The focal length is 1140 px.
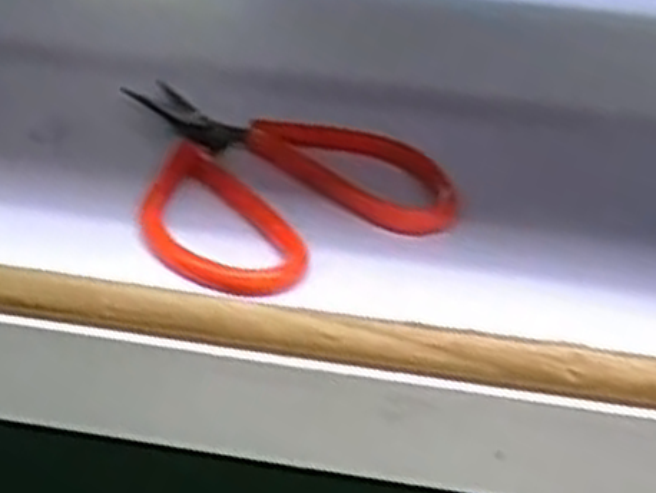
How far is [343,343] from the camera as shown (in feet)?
1.04

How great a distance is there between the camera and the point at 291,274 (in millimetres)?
325

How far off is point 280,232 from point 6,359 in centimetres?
28.5

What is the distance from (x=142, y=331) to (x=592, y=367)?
0.12 metres

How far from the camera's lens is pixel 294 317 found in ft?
1.04

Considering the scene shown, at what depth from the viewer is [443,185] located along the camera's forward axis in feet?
1.20

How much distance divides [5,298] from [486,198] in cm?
23.9

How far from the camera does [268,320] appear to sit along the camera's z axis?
0.32 meters

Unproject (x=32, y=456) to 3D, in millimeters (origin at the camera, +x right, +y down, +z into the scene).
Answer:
(-161, 114, 620)

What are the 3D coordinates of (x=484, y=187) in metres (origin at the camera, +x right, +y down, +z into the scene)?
(0.068, -0.026, 0.498)

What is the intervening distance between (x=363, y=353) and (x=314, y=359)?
0.044ft

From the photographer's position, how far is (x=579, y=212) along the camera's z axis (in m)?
0.49

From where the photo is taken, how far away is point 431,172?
36.7cm

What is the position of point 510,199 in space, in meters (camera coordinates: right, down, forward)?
(0.078, -0.020, 0.495)

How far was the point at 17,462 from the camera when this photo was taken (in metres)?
0.62

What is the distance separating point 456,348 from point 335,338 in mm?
33

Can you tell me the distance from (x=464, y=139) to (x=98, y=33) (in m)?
0.22

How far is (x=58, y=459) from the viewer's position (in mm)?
627
